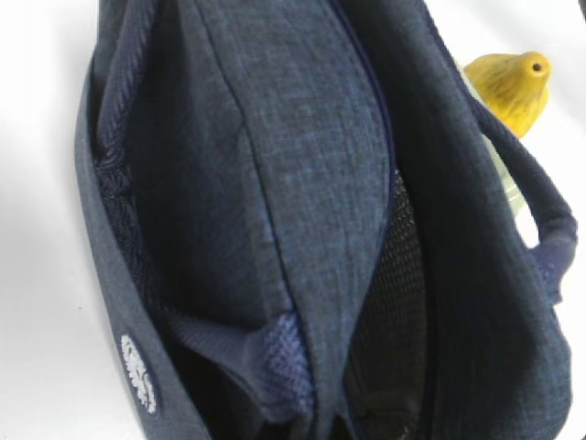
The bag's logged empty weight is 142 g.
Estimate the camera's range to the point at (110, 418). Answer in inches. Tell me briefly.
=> Roughly 11.0 inches from the viewpoint.
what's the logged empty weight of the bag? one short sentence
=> The bag's logged empty weight is 142 g.
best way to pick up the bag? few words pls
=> Grip it by the handles.
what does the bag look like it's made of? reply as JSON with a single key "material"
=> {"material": "woven fabric"}
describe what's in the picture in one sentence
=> A close-up of an open dark blue bag with handles on a white surface, with a yellow, fruit-like object partly visible behind it.
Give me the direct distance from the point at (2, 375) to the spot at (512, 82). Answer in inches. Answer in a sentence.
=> I'd say 14.8 inches.
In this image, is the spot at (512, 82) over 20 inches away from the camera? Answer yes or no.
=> no
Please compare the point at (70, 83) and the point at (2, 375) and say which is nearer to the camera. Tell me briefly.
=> Should be the point at (2, 375).
